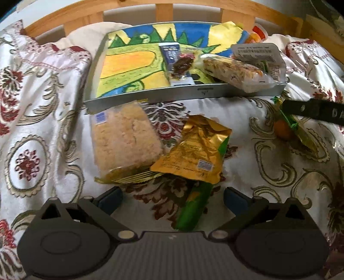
distance from camera to the crumpled gold bag at (x=193, y=153) = 6.1 inches
lens-to-green packet at (x=193, y=212) distance = 5.3 inches
nearest pick (the spot at pixel (x=121, y=70), the shallow grey tray at (x=215, y=92)) = the shallow grey tray at (x=215, y=92)
the white cloth at (x=54, y=103) depth estimate = 7.4 inches
the spot at pixel (x=128, y=79) z distance from camera = 10.4 inches
front-most of the spot at pixel (x=258, y=180), the spot at pixel (x=217, y=107) = the spot at pixel (x=258, y=180)
the spot at pixel (x=94, y=132) or the spot at pixel (x=83, y=36) nearer camera = the spot at pixel (x=94, y=132)
